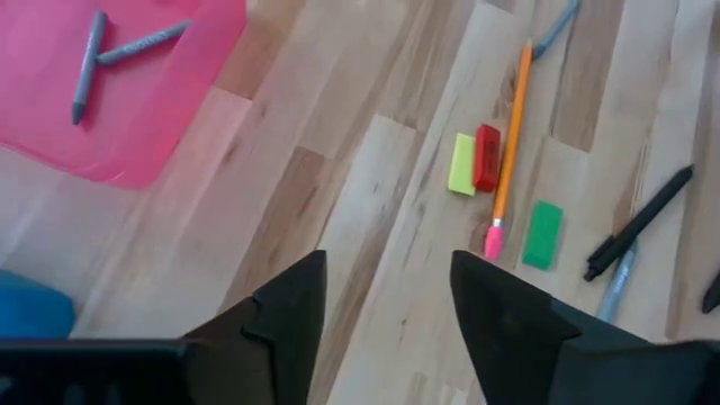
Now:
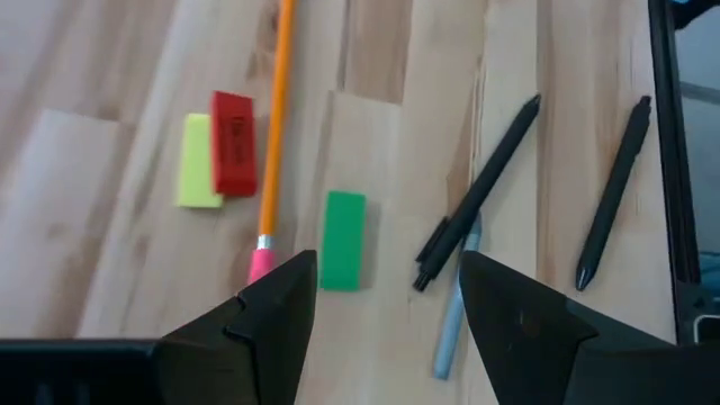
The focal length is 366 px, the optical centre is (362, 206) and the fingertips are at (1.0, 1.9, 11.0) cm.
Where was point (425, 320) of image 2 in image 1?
[588, 301]
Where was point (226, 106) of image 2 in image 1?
[487, 134]
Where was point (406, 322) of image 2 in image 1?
[575, 299]
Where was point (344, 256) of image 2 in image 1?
[544, 244]
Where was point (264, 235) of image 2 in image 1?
[498, 219]
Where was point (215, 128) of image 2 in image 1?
[480, 147]
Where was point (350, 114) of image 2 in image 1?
[555, 153]
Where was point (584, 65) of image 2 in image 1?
out of view
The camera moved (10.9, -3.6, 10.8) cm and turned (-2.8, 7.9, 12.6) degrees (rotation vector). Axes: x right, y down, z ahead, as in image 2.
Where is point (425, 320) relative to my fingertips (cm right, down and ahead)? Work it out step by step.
Same point in image 1: (588, 301)
Lens distortion: small
Corrected for the turn = (588, 301) rotated by (2.8, -7.9, -12.6) degrees = (534, 234)
Parallax in x = 534 - 425 = 109 px
Pixels from centre = 534 - 362 = 172 px
Depth = (focal length · move right - pixels from centre · move ahead) / parallax = (366 · 10.9 - 172 · 10.8) / 109 = (3989.4 - 1857.6) / 109 = 2131.8 / 109 = 19.6 cm
Right of the camera = (x - centre x) · depth / focal length = (425 - 362) · 19.6 / 366 = 3.4 cm
Down from the camera = (y - centre y) · depth / focal length = (320 - 206) · 19.6 / 366 = 6.1 cm
Offset = (right, down, depth) - fingertips = (3.4, 6.1, 19.6) - (1.0, 1.9, 11.0) = (2.4, 4.2, 8.6) cm
Would closing now pinch that exact spot? no
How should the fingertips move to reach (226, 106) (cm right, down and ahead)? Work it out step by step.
Same point in image 1: (487, 134)
Lens distortion: small
Corrected for the turn = (487, 134) rotated by (2.8, -7.9, -12.6) degrees = (414, 98)
Parallax in x = 414 - 226 = 188 px
Pixels from centre = 414 - 362 = 52 px
Depth = (focal length · move right - pixels from centre · move ahead) / parallax = (366 · 10.9 - 52 · 10.8) / 188 = (3989.4 - 561.6) / 188 = 3427.8 / 188 = 18.2 cm
Right of the camera = (x - centre x) · depth / focal length = (226 - 362) · 18.2 / 366 = -6.8 cm
Down from the camera = (y - centre y) · depth / focal length = (106 - 206) · 18.2 / 366 = -5.0 cm
Offset = (right, down, depth) - fingertips = (-6.8, -5.0, 18.2) - (1.0, 1.9, 11.0) = (-7.8, -6.9, 7.2) cm
Would closing now pinch that exact spot? no
